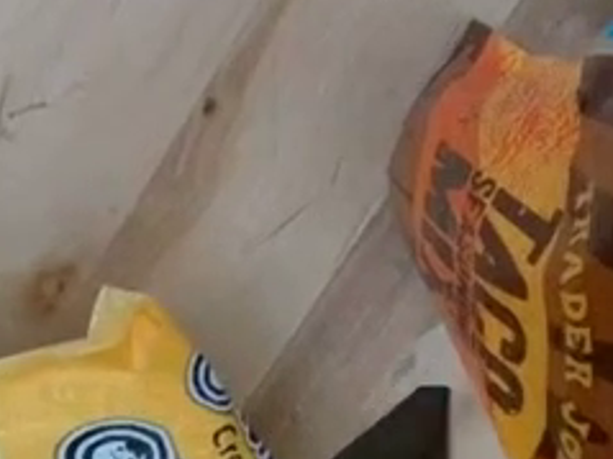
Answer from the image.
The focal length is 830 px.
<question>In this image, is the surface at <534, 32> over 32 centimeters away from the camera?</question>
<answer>No.</answer>
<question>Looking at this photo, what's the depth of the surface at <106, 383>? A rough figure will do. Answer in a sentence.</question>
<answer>The surface at <106, 383> lies at roughly 17 centimeters from the camera.</answer>
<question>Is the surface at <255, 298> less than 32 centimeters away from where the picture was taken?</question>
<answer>Yes.</answer>
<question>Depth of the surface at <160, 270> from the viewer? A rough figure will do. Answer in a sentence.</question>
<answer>The photo places the surface at <160, 270> at a depth of 20 centimeters.</answer>
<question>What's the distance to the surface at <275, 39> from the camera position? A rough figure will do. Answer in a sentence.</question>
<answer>The camera is separated from the surface at <275, 39> by 19 centimeters.</answer>
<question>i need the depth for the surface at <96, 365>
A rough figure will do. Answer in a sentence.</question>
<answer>In this image, the depth of the surface at <96, 365> is roughly 17 centimeters.</answer>
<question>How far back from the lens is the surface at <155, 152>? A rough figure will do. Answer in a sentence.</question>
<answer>The camera sees the surface at <155, 152> at a depth of 19 centimeters.</answer>
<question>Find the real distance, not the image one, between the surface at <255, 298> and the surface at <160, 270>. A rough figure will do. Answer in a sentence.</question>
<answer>A straight line from the surface at <255, 298> to the surface at <160, 270> would be 2 centimeters long.</answer>
